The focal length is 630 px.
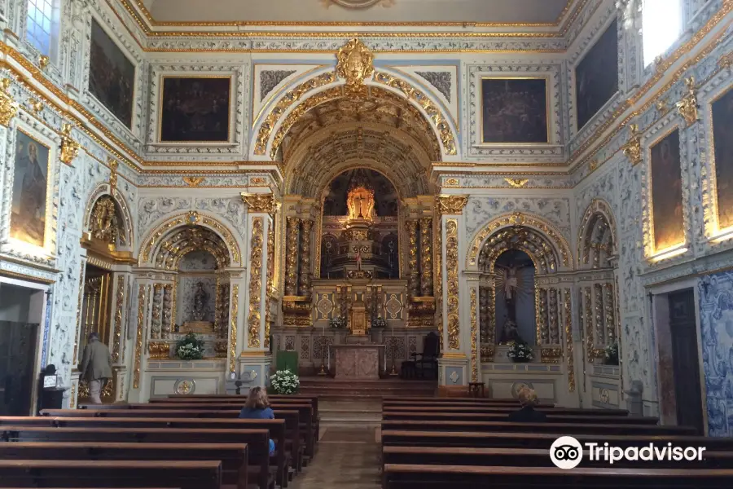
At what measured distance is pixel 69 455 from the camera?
6664mm

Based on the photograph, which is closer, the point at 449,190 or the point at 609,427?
the point at 609,427

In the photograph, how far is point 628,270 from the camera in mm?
14367

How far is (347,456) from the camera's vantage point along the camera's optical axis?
39.1ft

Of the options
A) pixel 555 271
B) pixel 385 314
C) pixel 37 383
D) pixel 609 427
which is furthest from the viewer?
pixel 385 314

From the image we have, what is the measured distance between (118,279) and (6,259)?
22.6ft

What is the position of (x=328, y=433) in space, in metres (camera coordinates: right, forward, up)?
(-0.90, 14.95, -4.48)

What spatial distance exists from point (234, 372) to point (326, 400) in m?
3.20

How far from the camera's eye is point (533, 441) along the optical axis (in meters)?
7.72

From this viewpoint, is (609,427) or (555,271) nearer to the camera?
(609,427)

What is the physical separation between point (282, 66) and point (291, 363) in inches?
373

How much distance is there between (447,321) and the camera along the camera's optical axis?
61.4 feet

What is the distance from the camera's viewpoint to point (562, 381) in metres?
18.3

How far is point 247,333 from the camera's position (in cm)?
1845

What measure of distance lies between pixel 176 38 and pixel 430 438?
16.2 m

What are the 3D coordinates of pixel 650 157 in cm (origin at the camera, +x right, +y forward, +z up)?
(605, 1339, 185)

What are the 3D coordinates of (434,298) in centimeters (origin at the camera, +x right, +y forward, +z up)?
(268, 2480, -214)

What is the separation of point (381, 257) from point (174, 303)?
9.86 m

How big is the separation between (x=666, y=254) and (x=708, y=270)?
165 cm

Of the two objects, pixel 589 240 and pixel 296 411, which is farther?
pixel 589 240

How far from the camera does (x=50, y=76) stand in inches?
532

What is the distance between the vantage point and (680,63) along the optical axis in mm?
11883

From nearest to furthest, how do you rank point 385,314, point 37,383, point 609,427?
1. point 609,427
2. point 37,383
3. point 385,314
